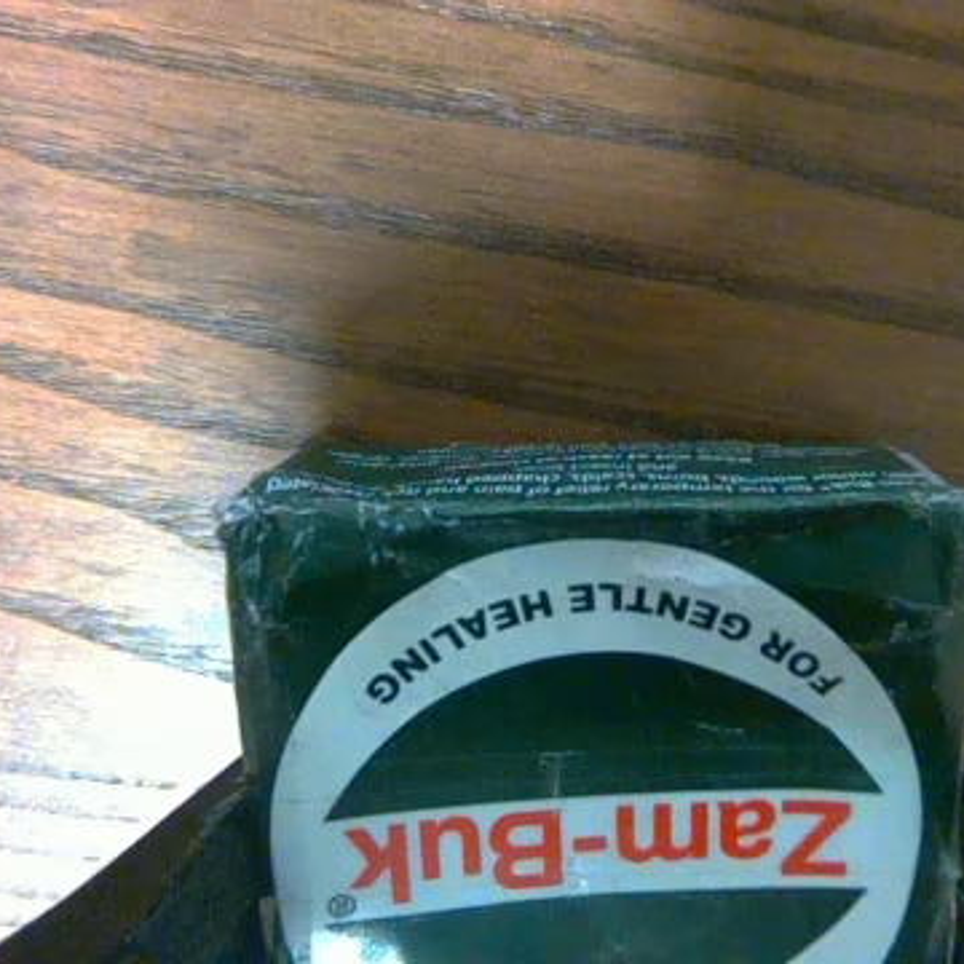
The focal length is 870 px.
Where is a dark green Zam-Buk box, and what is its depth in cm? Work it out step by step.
Position in the image: (603, 652)
Edge pixels: (239, 702), (962, 702)
Size in the image = 962 − 239 = 723 px
Physical size ≈ 6.0 cm
Distance from the camera = focal length × physical size ÷ size in the image = 870 × 6.0 ÷ 723 = 7.2 cm
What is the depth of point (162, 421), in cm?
9.1
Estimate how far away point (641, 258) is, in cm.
8.8
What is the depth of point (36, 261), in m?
0.088
